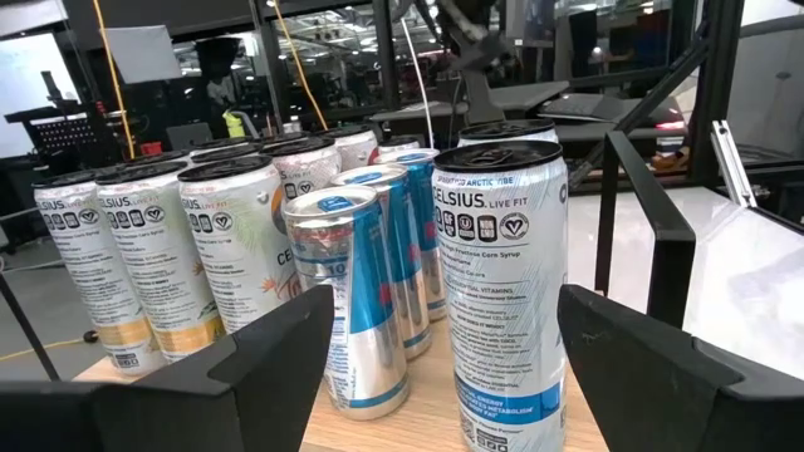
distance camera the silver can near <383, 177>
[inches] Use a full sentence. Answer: The estimated depth of the silver can near <383, 177> from the camera is 10.2 inches.
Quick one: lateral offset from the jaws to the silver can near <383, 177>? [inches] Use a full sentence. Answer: The lateral move that lines the hand up with the silver can near <383, 177> is 1.0 inches to the left.
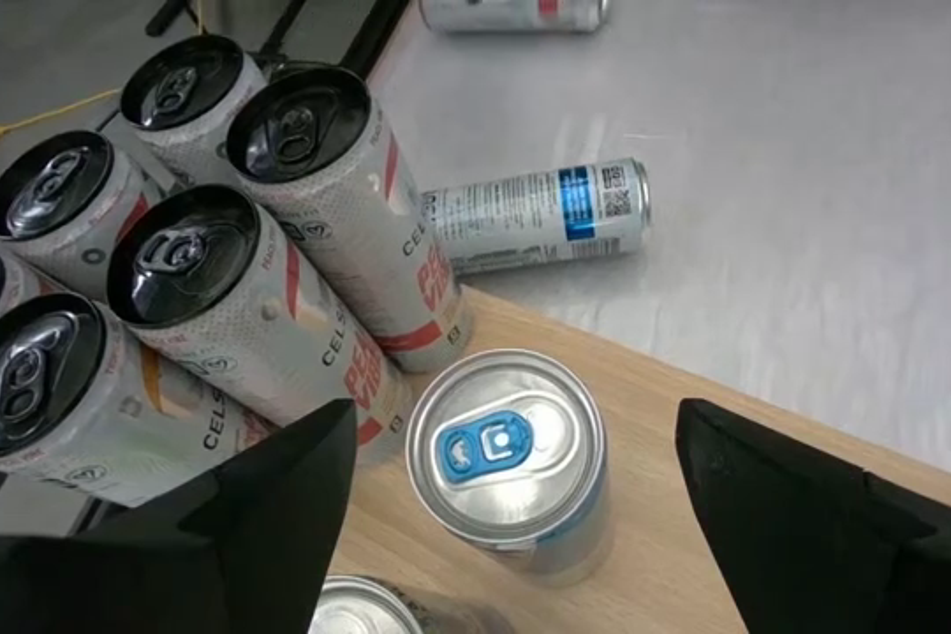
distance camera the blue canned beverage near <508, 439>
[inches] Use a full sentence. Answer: The estimated depth of the blue canned beverage near <508, 439> from the camera is 5.8 inches.
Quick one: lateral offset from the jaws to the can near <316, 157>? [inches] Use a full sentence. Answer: The lateral move that lines the hand up with the can near <316, 157> is 2.3 inches to the left.
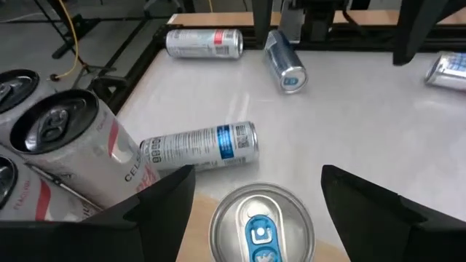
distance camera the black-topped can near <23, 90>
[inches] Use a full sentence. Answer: The estimated depth of the black-topped can near <23, 90> from the camera is 6.8 inches.
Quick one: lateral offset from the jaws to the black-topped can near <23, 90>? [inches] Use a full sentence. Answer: The lateral move that lines the hand up with the black-topped can near <23, 90> is 6.5 inches to the left.
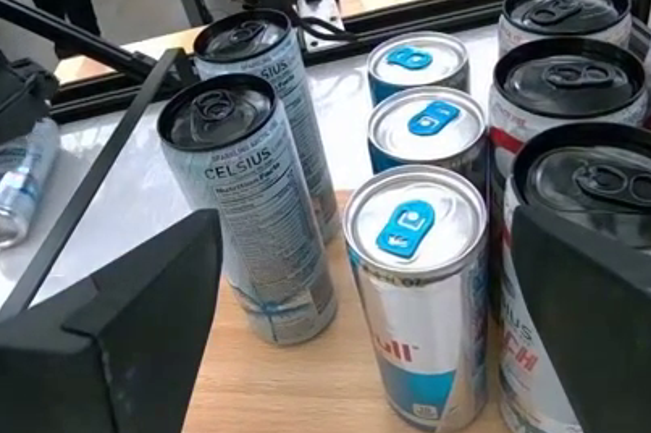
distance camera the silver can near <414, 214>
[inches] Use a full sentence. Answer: The estimated depth of the silver can near <414, 214> from the camera is 7.7 inches.
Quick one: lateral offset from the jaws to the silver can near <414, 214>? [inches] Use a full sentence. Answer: The lateral move that lines the hand up with the silver can near <414, 214> is 0.9 inches to the right.
